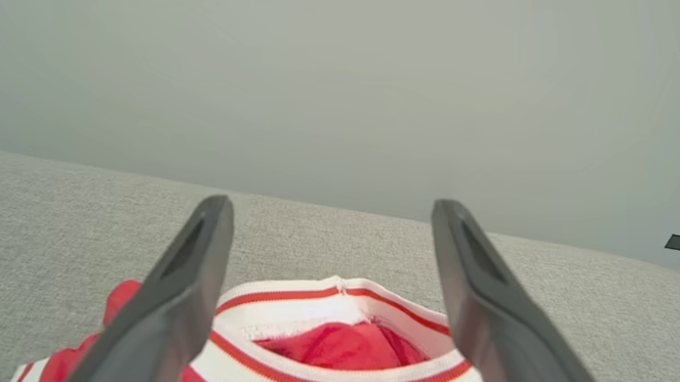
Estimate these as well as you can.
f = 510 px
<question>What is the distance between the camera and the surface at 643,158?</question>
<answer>~0.559 m.</answer>
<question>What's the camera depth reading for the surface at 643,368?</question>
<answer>~0.299 m.</answer>
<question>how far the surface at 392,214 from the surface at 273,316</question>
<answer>~0.438 m.</answer>
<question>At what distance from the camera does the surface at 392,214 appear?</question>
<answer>~0.615 m.</answer>
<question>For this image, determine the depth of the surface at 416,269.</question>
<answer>~0.338 m.</answer>
